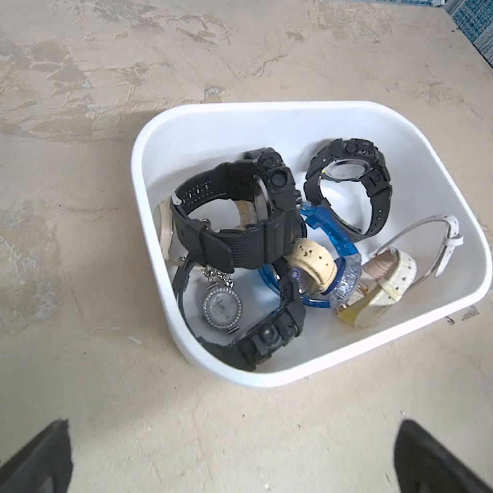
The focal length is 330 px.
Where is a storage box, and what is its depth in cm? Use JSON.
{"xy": [199, 135], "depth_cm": 22.9}
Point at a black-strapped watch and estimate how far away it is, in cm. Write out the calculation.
Position in the image: (351, 160)
Edge pixels: (318, 152), (388, 215)
Apparent span = √((388 − 318)² + (215 − 152)²) = 94 px
Actual span ≈ 7.9 cm
Depth = focal length × actual span ÷ apparent span = 330 × 7.9 ÷ 94 = 27.7 cm
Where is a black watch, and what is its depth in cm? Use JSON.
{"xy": [278, 327], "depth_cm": 17.9}
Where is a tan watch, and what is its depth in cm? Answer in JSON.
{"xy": [308, 257], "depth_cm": 19.9}
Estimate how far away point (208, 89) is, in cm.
32.0
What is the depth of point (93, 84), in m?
0.280
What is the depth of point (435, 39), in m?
0.511
